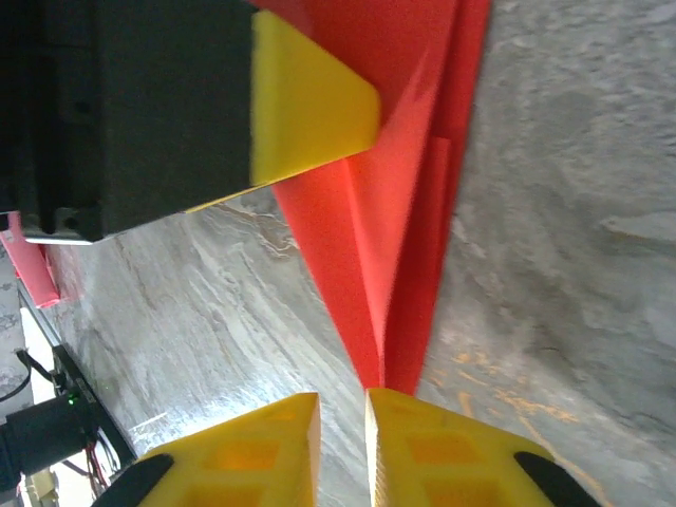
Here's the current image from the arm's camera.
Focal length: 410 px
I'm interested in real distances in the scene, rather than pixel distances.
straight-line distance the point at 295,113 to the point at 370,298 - 63 millimetres
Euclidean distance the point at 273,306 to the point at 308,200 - 55 millimetres
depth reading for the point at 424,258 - 116 millimetres
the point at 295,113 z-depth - 90 millimetres
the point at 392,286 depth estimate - 123 millimetres
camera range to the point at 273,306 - 175 millimetres
